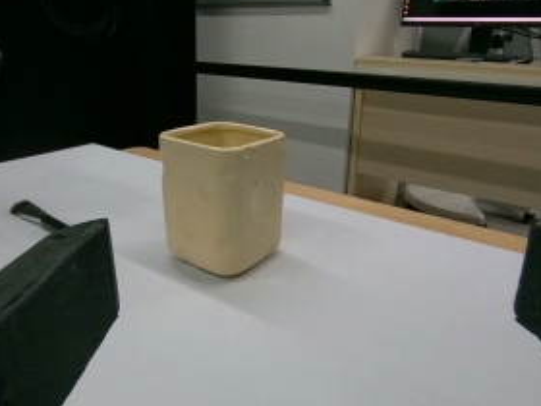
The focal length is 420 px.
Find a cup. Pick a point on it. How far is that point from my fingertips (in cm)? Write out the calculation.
Where the fingertips would meet: pixel (310, 231), depth: about 11.2 cm
Cup: pixel (221, 196), depth: about 30.7 cm
Ahead = object depth - fingertip depth = 30.7 - 11.2 = 19.5 cm
Right of the fingertips: about -5.0 cm
Down from the fingertips: about -1.4 cm
Distance = sqrt(ahead^2 + right^2 + down^2) = sqrt(19.5^2 + (-5.0)^2 + (-1.4)^2) = 20.2 cm
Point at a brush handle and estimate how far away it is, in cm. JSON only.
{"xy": [35, 215], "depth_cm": 42.6}
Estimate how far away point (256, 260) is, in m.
0.351
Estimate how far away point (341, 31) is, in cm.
143.1
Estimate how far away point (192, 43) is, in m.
1.606
